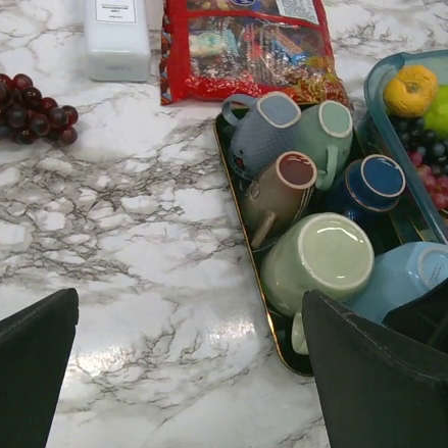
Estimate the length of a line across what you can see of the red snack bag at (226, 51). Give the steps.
Real size ≈ 22.5 cm
Edges: (161, 52), (331, 51)
Size in pixels = √((331 - 161)² + (52 - 51)²) = 170 px
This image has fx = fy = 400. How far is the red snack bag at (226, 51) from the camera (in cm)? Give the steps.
Distance from the camera = focal length × real size / size in pixels = 400 × 22.5 / 170 = 52.9 cm
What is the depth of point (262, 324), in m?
0.415
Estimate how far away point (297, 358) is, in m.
0.395
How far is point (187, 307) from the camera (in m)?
0.407
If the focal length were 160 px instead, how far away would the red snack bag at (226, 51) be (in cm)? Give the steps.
Distance from the camera = focal length × real size / size in pixels = 160 × 22.5 / 170 = 21.2 cm
